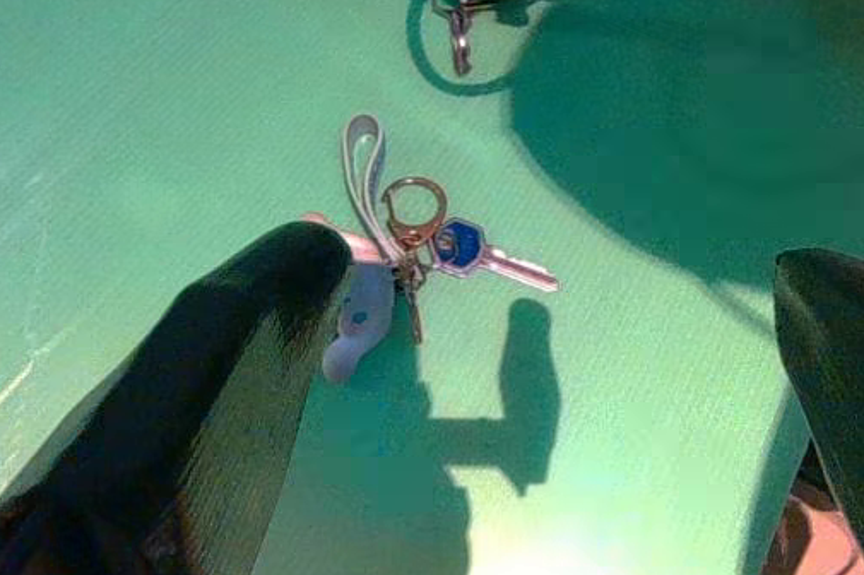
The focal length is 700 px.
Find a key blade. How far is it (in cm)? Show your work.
Pixel: (531, 274)
Edges: (484, 256), (558, 285)
Size in pixels = √((558 − 484)² + (285 − 256)²) = 79 px
True size ≈ 2.7 cm
Depth = focal length × true size ÷ size in pixels = 700 × 2.7 ÷ 79 = 23.9 cm
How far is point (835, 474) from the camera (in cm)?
8.7
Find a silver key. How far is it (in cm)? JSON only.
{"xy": [462, 252], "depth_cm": 23.9}
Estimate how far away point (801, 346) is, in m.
0.096
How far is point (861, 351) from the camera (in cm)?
8.1
